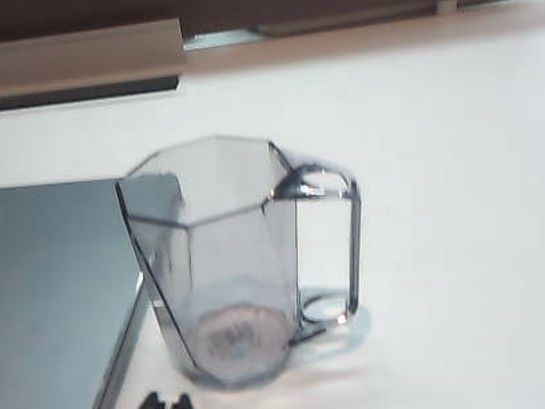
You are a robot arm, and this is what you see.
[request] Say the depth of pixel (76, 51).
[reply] 28.6 inches
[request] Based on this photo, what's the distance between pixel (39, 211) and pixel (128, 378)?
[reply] 6.7 inches
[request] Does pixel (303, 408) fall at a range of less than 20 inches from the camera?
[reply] yep
